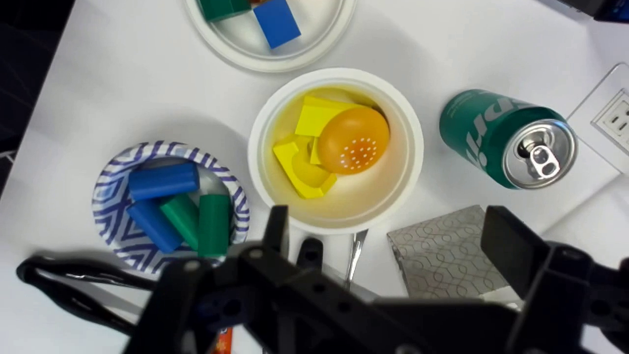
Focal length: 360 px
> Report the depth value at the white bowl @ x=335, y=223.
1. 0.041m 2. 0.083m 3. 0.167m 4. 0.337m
4
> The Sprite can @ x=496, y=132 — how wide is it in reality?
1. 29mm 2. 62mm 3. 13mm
2
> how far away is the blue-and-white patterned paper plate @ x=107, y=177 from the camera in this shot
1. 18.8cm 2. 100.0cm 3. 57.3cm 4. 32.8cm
4
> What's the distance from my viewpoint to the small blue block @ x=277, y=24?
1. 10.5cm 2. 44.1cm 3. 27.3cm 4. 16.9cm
3
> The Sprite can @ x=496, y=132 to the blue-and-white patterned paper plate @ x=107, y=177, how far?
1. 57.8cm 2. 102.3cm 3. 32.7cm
3
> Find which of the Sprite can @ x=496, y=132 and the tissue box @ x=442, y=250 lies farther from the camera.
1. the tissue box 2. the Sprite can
1
